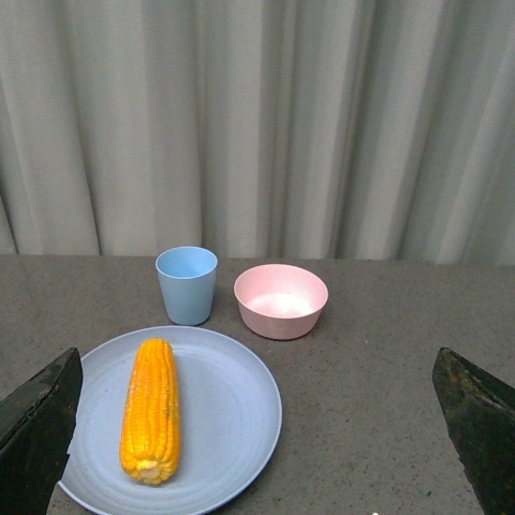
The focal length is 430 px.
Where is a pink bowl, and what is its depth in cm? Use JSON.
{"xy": [280, 302], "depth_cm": 59.0}
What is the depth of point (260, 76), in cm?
56.7
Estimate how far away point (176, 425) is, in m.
0.376
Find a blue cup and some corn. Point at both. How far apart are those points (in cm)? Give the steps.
Blue cup: pixel (187, 283), depth ≈ 50.7 cm
Corn: pixel (150, 408), depth ≈ 37.6 cm
Offset across the image ≈ 10.6 cm
Depth offset = 50.7 - 37.6 = 13.1 cm
Straight-line distance = √(offset across the image² + depth offset²) = √(10.6² + 13.1²) = 16.9 cm
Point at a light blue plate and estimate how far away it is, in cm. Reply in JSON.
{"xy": [235, 424], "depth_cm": 41.5}
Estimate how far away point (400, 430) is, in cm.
41.2
